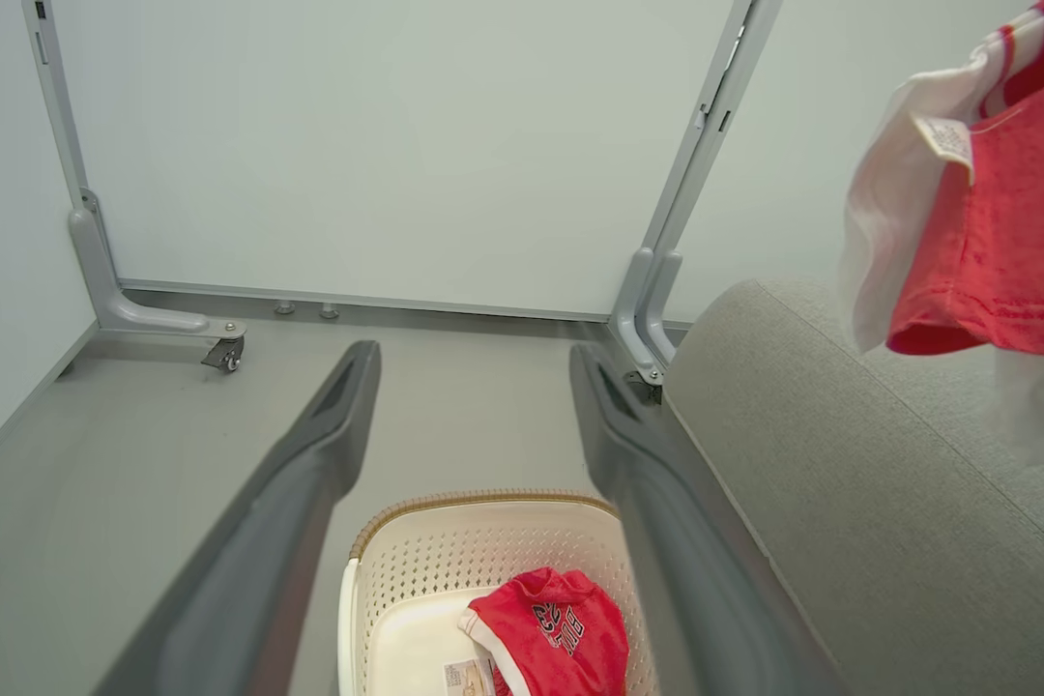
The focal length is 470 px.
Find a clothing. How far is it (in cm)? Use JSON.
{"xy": [543, 622], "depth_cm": 47.6}
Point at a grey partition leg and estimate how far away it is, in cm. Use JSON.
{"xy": [123, 315], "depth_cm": 70.7}
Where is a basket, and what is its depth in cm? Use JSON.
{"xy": [445, 547], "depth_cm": 49.8}
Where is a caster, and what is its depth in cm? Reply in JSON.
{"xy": [221, 359], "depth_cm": 75.0}
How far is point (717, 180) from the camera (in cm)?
85.7
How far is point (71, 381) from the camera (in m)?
0.715
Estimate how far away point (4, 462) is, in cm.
58.9
